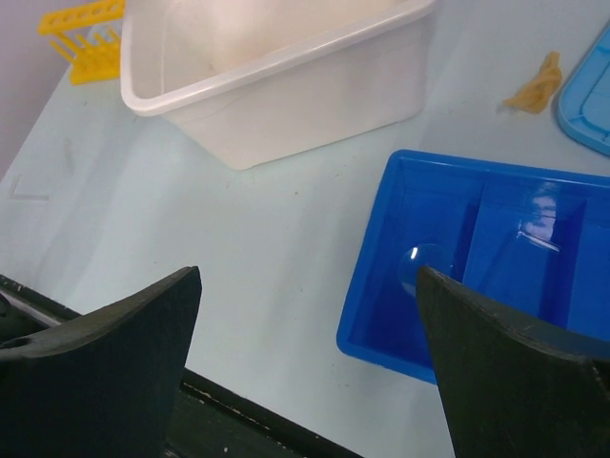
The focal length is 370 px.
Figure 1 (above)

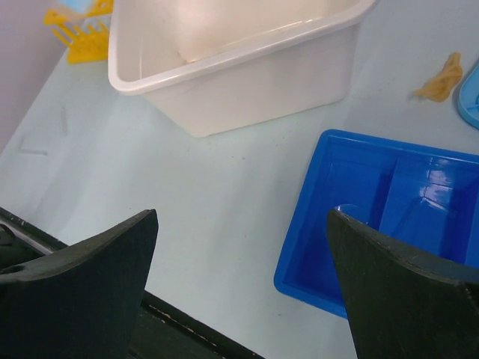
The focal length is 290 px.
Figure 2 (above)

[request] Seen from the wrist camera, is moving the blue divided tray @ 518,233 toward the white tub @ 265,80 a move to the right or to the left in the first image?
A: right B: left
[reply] B
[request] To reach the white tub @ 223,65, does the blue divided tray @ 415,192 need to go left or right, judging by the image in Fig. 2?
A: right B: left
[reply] B
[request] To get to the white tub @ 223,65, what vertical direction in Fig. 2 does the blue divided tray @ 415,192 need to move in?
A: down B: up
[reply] B
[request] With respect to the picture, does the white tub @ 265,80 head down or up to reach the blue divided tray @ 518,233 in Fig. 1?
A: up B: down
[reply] B
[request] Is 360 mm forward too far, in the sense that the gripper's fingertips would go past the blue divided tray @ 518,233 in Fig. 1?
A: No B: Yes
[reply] B
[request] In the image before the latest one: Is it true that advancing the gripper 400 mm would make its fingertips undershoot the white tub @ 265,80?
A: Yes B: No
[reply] B
